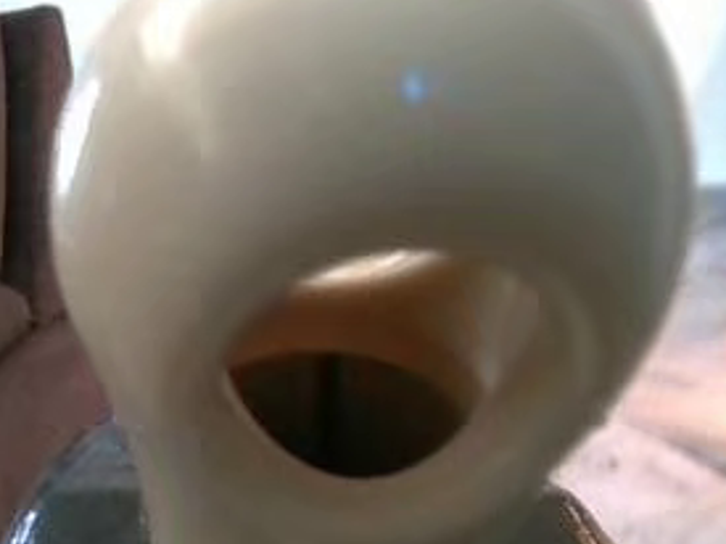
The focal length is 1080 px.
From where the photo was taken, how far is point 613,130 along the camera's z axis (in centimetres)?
7.6

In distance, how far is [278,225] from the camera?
0.238 ft

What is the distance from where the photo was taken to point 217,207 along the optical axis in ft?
0.238

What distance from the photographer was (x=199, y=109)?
7.2 cm

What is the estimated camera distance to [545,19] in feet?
0.241

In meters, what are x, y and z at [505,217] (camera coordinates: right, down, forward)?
(0.009, -0.004, 0.076)

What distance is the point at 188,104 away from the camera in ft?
0.237

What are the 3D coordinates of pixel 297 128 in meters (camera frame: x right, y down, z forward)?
(-0.004, -0.009, 0.071)

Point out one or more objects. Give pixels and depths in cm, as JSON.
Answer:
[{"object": "broom handle", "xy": [373, 199], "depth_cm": 7.3}]

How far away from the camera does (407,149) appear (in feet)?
0.236

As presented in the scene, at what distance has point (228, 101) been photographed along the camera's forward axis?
71 millimetres
